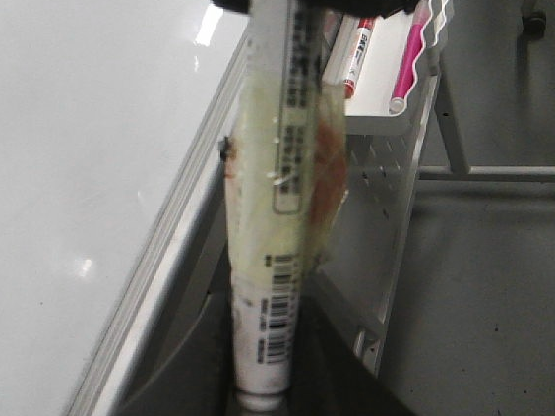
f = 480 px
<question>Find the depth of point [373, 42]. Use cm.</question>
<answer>I'd say 48 centimetres.</answer>
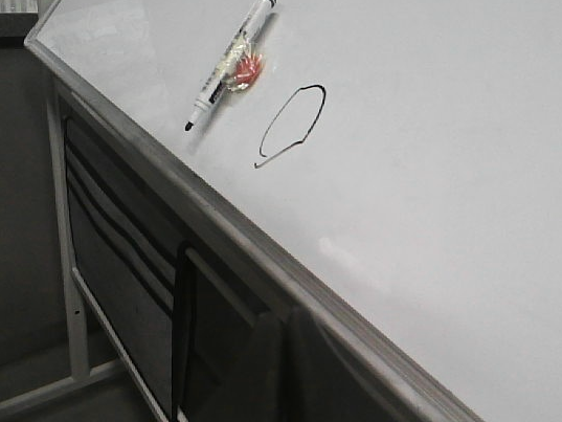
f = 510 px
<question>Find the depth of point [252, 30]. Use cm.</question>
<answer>I'd say 43 centimetres.</answer>
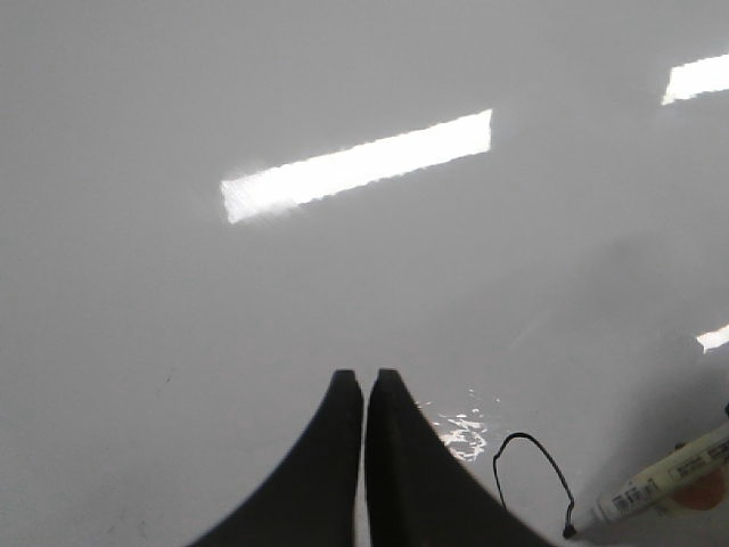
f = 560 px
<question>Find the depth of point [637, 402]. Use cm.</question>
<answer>I'd say 33 centimetres.</answer>
